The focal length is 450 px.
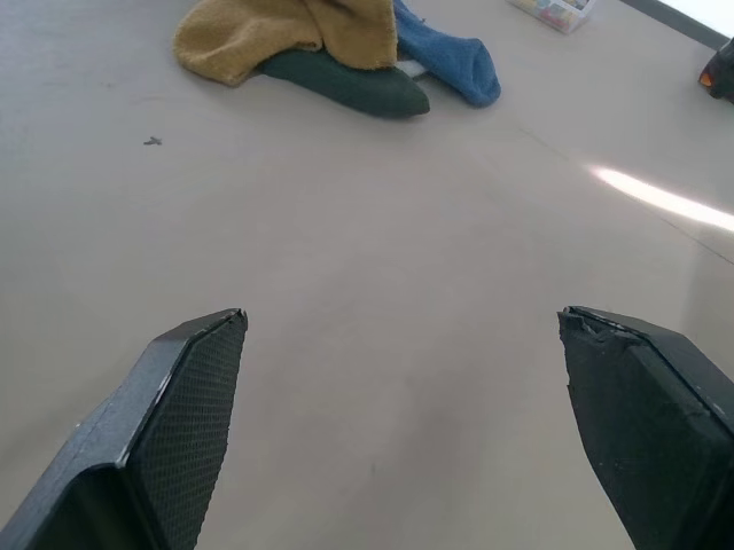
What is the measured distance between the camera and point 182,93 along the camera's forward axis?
269 mm

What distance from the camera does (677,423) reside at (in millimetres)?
61

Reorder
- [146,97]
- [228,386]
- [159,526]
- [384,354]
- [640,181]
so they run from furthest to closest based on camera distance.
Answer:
1. [640,181]
2. [146,97]
3. [384,354]
4. [228,386]
5. [159,526]

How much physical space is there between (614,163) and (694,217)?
6.6 cm

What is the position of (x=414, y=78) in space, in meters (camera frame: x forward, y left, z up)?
(0.336, -0.041, 0.146)

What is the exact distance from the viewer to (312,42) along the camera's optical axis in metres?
0.294

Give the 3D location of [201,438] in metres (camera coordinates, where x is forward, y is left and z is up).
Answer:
(0.074, 0.026, -0.027)

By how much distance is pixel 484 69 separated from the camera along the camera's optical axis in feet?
1.100

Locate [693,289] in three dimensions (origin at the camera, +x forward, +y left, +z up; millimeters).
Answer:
(270, -202, -9)

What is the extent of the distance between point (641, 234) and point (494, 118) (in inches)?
5.06

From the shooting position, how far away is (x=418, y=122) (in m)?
0.307

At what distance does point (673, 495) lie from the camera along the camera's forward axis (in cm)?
6.2

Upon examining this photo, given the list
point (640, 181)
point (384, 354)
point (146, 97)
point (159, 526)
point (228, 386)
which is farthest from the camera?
point (640, 181)

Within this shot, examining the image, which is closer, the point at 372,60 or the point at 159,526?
the point at 159,526

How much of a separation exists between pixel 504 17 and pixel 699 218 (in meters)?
0.272

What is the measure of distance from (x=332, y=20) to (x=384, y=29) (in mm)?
36

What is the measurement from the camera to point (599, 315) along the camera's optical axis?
0.296ft

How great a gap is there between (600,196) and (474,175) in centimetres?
9.4

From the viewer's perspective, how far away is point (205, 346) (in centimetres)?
7.8

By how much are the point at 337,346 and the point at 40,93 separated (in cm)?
21.2

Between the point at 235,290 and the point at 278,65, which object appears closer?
the point at 235,290

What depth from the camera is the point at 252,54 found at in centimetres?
28.1

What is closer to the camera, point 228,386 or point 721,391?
point 721,391
